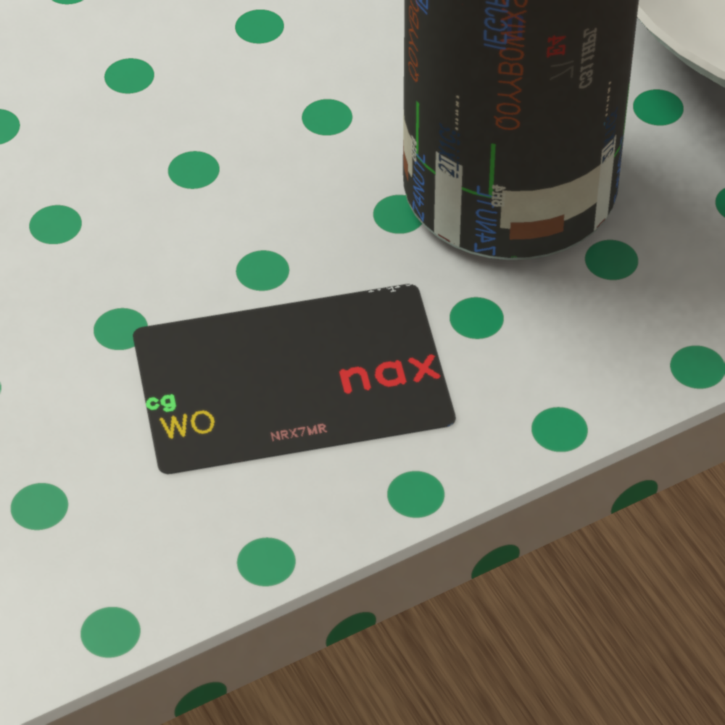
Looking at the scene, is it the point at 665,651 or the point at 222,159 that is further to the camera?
the point at 665,651

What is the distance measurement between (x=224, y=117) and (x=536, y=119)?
129 mm

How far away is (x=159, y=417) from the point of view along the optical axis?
27.68 inches

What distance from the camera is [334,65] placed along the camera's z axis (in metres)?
0.792

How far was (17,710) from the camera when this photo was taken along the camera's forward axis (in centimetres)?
64.5

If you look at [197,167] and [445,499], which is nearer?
[445,499]

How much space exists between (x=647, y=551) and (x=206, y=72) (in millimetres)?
1011

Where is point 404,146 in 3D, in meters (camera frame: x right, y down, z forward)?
(0.012, -0.065, 0.738)

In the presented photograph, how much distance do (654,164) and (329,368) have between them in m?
0.129

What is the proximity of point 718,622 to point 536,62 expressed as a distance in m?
1.086

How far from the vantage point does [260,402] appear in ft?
2.317

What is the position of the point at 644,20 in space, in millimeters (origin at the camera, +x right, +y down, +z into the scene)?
(86, -105, 754)

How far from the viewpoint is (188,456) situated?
0.694 m

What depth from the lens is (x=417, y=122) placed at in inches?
28.10

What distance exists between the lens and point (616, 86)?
2.288 feet

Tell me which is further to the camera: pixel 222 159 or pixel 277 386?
pixel 222 159

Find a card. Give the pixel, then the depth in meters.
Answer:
[291, 378], 0.712 meters

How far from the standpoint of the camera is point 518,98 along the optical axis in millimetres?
681
